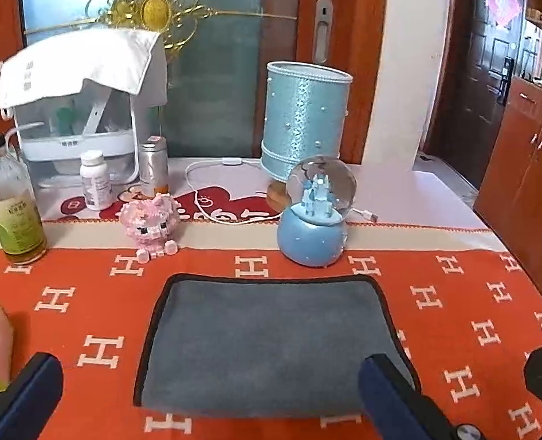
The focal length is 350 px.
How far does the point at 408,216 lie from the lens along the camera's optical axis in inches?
26.36

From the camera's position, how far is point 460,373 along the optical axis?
37.4 centimetres

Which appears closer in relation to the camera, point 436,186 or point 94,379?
point 94,379

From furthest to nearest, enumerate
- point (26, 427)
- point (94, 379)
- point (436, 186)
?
point (436, 186) > point (94, 379) > point (26, 427)

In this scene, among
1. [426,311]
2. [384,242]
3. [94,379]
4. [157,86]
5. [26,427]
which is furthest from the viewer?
[157,86]

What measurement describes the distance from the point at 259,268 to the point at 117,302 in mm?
201

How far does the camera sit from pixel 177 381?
0.310 meters

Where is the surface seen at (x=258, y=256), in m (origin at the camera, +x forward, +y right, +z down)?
(0.511, -0.019, 0.054)

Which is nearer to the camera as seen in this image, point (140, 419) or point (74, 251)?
point (140, 419)

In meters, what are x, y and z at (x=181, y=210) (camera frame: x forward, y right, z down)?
(0.592, -0.153, -0.017)

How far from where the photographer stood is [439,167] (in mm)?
3009

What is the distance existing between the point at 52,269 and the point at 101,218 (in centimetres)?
14.0

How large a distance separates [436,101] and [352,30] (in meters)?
2.753

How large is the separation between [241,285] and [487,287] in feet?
1.386

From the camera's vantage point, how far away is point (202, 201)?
0.623m

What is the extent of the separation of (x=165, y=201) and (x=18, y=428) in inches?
16.70

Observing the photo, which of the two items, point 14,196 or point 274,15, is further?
point 274,15

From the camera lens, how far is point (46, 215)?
0.538 m

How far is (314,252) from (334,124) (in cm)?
20.5

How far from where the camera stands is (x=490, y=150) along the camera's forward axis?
8.289 feet

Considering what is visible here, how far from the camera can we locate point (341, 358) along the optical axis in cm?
36.8

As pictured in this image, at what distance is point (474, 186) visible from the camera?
2.754 metres

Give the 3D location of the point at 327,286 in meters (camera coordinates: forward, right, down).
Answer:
(0.465, 0.077, 0.087)
